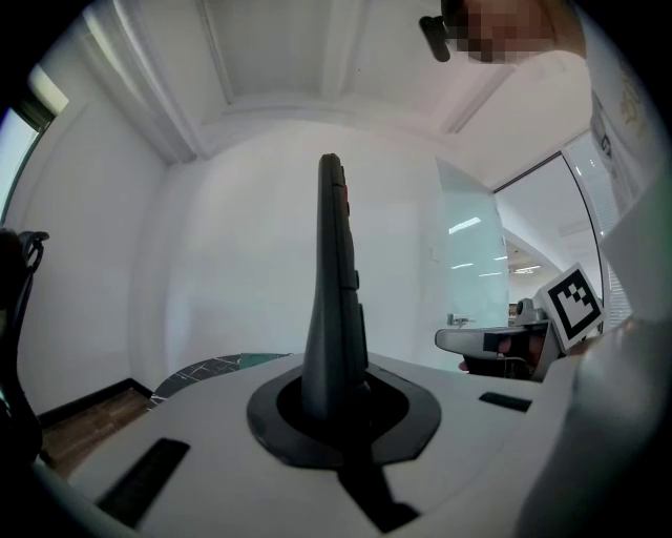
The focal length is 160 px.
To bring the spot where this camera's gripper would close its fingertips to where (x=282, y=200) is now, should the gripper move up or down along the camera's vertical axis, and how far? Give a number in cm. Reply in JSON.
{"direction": "up", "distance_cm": 49.5}

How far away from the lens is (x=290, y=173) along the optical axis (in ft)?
3.170

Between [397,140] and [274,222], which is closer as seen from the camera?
[274,222]

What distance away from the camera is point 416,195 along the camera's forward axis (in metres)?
1.057

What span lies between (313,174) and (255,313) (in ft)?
3.153

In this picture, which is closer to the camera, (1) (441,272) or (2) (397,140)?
(1) (441,272)

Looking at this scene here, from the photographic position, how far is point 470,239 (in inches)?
41.07

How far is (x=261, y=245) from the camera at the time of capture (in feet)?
2.892

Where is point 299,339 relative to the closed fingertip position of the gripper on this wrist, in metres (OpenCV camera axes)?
(-0.213, 0.346, 0.731)

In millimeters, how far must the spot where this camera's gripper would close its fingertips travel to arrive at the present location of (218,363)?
785

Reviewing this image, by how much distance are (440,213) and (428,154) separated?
0.630 metres

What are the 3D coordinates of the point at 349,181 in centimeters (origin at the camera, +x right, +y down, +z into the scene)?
(8.9, -60.3, 100.1)

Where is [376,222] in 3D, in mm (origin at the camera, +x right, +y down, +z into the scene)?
(260, -305, 983)

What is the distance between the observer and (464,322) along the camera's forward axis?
2.779 ft

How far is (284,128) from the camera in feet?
3.349

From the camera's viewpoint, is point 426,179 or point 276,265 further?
point 426,179

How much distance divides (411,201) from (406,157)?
1.498 ft

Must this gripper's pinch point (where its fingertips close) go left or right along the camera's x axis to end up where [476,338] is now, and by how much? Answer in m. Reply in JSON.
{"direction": "right", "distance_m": 0.145}

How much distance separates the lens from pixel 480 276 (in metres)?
1.015

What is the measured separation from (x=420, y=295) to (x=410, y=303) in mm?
94

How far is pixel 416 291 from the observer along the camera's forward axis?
0.957m

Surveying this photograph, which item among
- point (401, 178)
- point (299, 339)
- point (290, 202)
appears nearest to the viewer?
point (299, 339)

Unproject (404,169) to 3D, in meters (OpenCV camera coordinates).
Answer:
(0.545, -0.792, 1.080)

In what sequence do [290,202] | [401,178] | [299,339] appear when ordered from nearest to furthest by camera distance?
[299,339]
[290,202]
[401,178]

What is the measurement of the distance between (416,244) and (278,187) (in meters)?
0.995

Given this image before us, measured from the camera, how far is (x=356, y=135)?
3.553 ft

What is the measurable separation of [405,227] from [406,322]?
0.624 m
